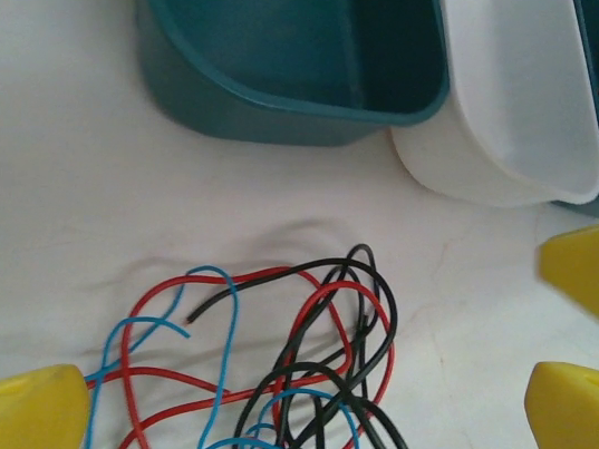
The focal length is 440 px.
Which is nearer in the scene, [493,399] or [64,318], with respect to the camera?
[64,318]

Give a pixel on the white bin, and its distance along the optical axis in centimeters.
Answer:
(510, 90), 37.6 centimeters

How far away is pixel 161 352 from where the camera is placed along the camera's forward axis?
192 mm

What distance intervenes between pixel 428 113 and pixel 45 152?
0.585ft

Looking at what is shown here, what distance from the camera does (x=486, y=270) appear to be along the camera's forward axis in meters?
0.318

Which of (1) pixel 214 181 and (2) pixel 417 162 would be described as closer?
(1) pixel 214 181

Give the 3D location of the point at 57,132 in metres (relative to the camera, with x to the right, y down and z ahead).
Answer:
(-0.105, -0.040, 0.189)

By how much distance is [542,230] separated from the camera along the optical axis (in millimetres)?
366

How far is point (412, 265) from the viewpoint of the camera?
281 millimetres

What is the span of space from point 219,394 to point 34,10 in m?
0.190

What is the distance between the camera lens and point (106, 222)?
0.629 ft

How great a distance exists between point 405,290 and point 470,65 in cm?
20.9

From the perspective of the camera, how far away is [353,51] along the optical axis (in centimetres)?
28.5

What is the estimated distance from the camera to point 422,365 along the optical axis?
0.873 feet

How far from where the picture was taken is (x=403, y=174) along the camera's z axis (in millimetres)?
294

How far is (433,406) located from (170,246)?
183 millimetres

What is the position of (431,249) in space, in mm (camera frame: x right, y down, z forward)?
(88, 16, 292)

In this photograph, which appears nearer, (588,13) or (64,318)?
(64,318)
